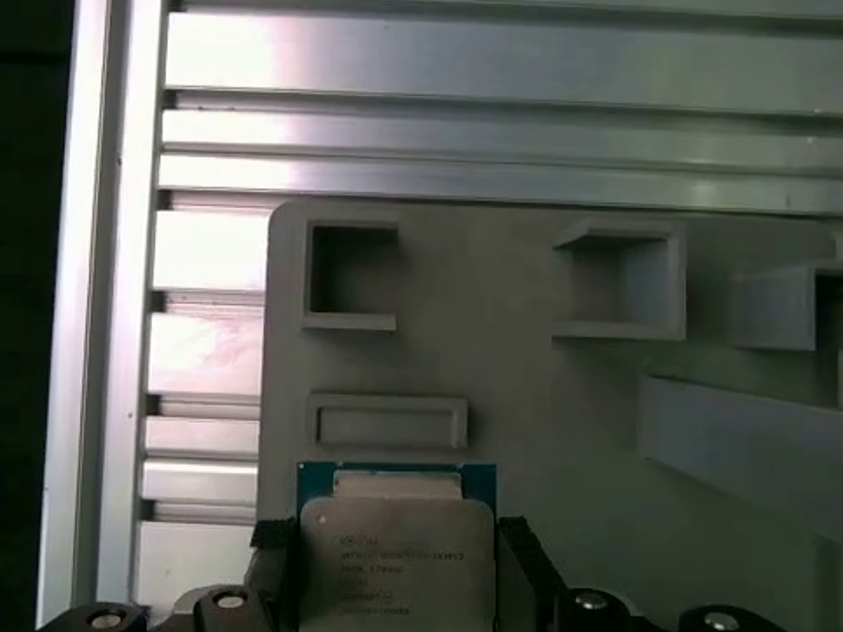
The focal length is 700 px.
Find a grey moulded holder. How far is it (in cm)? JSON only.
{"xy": [625, 266], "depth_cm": 25.8}
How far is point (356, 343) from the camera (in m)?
0.261
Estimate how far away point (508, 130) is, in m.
0.274
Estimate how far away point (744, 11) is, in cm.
27.5
